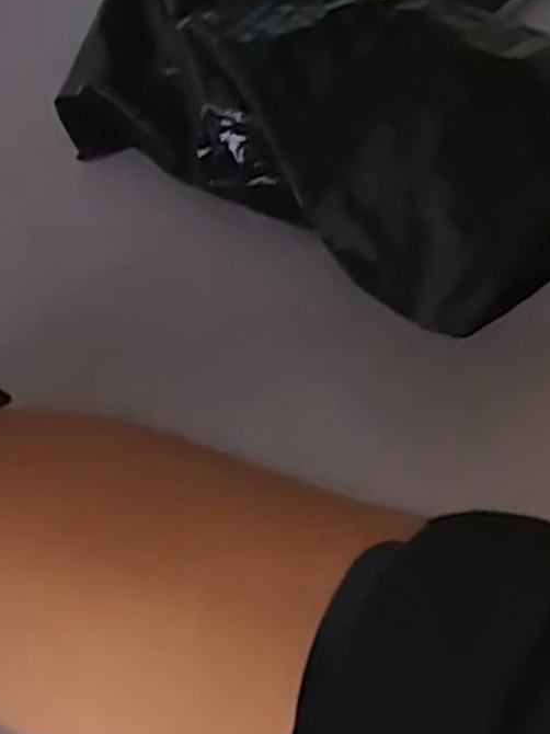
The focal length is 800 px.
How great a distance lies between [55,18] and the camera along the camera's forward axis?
0.633 m

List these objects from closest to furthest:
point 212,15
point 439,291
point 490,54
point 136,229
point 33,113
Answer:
point 439,291, point 490,54, point 212,15, point 33,113, point 136,229

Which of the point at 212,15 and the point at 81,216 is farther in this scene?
the point at 81,216

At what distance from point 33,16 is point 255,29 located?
36.9 cm

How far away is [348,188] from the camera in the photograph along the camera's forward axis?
0.297 meters

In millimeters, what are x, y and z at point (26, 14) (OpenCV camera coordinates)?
(-190, -270, 636)

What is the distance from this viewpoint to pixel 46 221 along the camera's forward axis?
48.8cm

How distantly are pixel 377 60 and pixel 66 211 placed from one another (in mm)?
223

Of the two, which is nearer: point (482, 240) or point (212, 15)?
point (482, 240)

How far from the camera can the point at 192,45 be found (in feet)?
1.148

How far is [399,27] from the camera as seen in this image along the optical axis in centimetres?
32.8

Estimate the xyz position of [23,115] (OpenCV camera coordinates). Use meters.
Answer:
(-0.125, -0.125, 0.413)

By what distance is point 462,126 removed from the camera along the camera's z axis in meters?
0.289

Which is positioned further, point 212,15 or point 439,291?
point 212,15

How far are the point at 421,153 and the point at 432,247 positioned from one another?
0.125 ft

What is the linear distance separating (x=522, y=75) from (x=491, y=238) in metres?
0.072

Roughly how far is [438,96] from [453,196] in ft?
0.144

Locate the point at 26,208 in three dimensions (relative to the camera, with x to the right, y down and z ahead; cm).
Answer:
(-14.6, -9.3, 48.5)

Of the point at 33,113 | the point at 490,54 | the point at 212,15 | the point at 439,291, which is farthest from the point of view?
the point at 33,113

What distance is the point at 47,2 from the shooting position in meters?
0.612

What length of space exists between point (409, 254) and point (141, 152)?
0.165 m

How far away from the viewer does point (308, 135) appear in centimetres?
31.9

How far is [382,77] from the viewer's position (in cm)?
31.8
